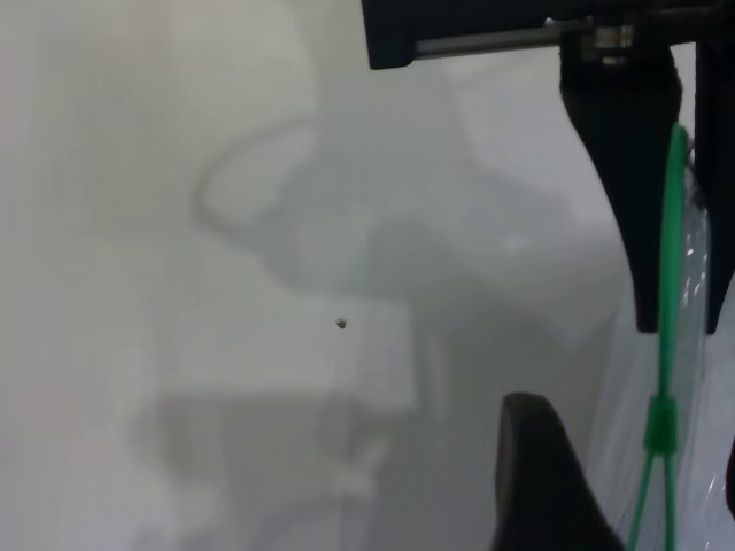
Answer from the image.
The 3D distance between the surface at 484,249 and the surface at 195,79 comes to 163 mm.
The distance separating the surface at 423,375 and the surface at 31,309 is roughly 175 mm.
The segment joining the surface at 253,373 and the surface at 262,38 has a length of 168 mm.
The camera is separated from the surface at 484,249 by 347 mm.
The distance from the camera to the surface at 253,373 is 317 mm.
